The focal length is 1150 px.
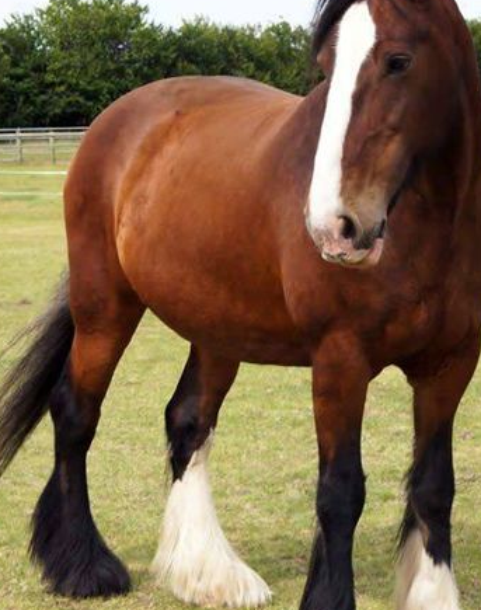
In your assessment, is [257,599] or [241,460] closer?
[257,599]

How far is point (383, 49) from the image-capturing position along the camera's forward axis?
10.2 ft

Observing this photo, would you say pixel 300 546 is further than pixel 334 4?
Yes

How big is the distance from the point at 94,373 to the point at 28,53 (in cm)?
5114

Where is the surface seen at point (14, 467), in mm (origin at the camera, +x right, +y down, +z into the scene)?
(-1244, 896, 6369)

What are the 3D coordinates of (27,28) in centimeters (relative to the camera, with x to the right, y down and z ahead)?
(-1010, -1309, 5445)

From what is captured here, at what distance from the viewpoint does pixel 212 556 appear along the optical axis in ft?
15.0

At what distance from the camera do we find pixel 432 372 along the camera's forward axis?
148 inches

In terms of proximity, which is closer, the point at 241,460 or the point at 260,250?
the point at 260,250

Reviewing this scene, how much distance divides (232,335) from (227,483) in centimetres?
198

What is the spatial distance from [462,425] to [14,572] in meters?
3.22

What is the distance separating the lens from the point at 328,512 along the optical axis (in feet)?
11.9

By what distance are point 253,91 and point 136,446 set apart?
2667 millimetres

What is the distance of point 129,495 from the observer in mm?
5822

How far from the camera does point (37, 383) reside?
5.02 metres

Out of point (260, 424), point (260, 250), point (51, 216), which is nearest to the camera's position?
point (260, 250)

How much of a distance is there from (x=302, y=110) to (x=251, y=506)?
96.6 inches

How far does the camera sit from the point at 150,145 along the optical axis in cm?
471

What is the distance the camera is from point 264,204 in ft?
12.7

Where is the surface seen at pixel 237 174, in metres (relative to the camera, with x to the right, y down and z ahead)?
(-0.01, -0.46, 4.06)

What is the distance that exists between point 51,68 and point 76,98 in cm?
184

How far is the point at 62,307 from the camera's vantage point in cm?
504

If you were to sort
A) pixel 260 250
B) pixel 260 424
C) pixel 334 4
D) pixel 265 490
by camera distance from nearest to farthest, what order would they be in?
pixel 334 4
pixel 260 250
pixel 265 490
pixel 260 424
